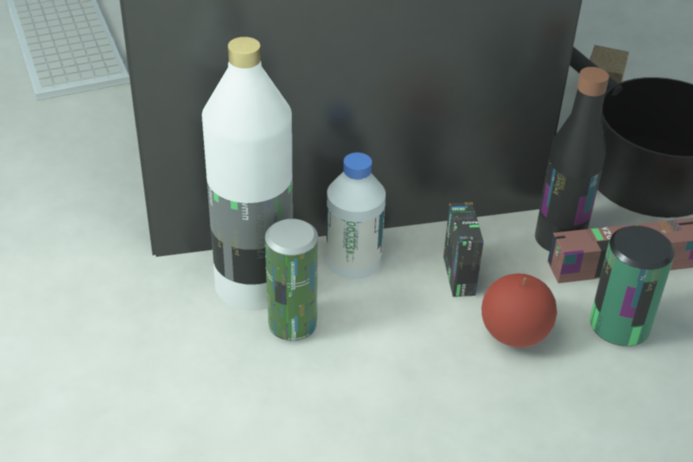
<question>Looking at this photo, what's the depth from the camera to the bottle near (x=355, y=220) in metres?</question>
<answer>1.160 m, roughly.</answer>
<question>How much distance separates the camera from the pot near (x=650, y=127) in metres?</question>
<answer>About 1.422 m.</answer>
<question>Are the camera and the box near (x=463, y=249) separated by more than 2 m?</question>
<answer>No</answer>
